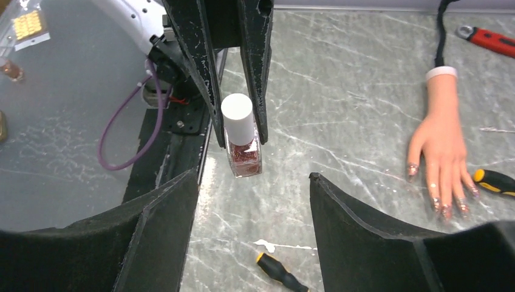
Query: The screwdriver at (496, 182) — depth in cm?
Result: The depth is 39.7 centimetres.
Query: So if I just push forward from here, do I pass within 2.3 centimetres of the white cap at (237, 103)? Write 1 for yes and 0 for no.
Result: 0
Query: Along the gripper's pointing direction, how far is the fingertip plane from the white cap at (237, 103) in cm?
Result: Roughly 1.8 centimetres ahead of the tips.
